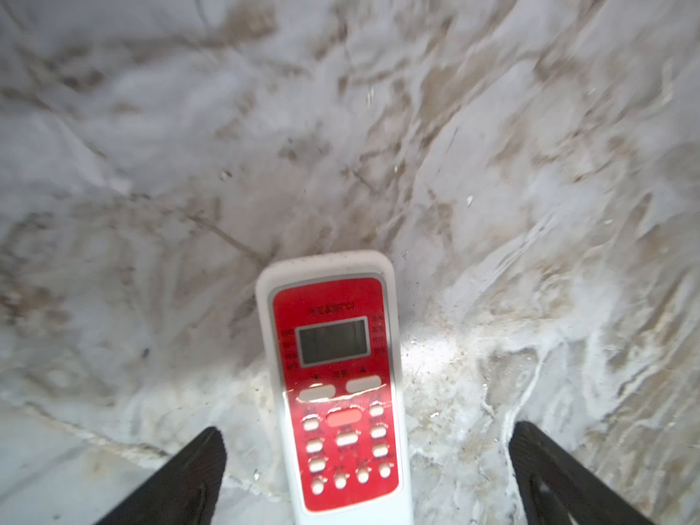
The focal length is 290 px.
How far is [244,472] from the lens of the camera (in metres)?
0.137

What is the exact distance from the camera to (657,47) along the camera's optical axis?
132 millimetres

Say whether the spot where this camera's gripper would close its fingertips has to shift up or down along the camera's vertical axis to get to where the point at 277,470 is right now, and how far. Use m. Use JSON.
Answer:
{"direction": "down", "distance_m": 0.038}

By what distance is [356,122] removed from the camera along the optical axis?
12.2 cm

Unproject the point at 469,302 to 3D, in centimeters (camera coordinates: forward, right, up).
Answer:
(13.8, 5.8, -1.8)

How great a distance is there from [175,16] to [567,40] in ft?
0.514

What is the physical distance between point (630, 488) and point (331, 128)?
261 millimetres

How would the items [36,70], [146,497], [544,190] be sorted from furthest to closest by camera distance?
[544,190] > [36,70] > [146,497]

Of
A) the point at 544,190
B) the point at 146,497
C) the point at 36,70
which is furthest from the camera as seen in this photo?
the point at 544,190

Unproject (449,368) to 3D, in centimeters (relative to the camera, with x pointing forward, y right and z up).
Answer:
(14.2, 5.0, -4.9)

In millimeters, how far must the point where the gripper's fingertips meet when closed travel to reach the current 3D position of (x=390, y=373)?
33

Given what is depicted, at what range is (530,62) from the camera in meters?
0.126

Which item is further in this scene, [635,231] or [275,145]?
[635,231]

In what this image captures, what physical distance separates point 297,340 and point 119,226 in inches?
3.09

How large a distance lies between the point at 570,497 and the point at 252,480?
13.1 cm

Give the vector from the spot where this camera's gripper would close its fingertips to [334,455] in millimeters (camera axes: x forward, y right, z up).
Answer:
(30, -11, -21)

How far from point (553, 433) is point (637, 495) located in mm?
83

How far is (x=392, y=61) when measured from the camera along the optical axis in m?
0.120

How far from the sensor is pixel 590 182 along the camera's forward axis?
0.450 feet

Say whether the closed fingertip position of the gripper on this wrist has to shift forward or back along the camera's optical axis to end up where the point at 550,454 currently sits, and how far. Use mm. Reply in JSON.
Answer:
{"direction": "back", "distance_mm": 20}

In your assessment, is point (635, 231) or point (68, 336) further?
point (635, 231)

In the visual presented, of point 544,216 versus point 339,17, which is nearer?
point 339,17

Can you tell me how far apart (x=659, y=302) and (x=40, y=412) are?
298 millimetres

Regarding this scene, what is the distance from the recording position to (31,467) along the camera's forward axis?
12.6 centimetres

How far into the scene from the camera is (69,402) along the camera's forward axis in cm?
12.4

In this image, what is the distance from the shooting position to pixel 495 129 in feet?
0.422

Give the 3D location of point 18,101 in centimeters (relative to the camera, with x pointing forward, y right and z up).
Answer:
(10.9, -11.2, 5.1)
